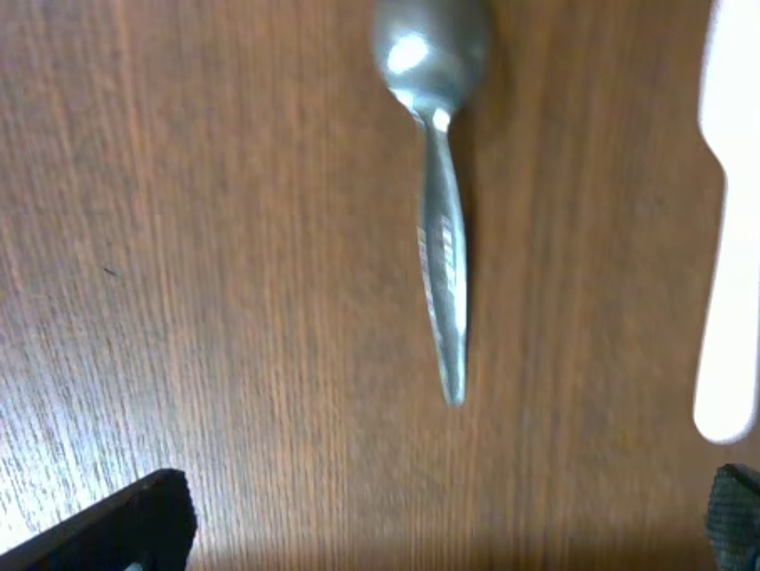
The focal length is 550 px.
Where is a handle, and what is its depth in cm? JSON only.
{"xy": [443, 244], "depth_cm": 16.1}
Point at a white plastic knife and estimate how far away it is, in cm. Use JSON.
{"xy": [745, 57], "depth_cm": 15.8}
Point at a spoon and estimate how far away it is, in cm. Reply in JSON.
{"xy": [432, 32], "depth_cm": 12.8}
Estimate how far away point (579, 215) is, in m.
0.166
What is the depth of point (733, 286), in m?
0.182
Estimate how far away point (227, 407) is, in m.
0.166
